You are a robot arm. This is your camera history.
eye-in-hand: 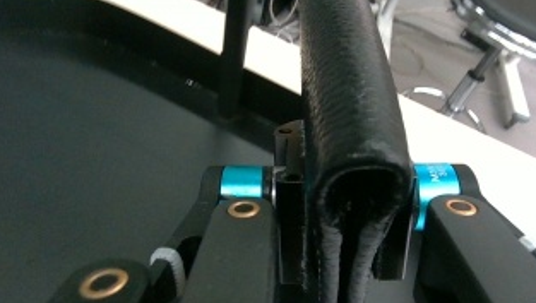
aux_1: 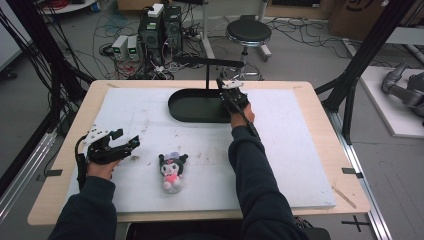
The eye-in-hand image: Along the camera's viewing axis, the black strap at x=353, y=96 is 7.0 centimetres out.
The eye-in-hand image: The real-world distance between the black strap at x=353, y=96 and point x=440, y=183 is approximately 3.6 centimetres.
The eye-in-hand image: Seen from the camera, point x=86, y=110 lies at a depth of 20.0 centimetres.
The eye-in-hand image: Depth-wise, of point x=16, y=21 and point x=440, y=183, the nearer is point x=440, y=183.
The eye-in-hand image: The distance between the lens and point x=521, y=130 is 132.7 centimetres.
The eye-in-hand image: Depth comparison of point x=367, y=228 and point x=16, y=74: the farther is point x=16, y=74.
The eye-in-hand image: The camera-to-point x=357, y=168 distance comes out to 6.2 centimetres.
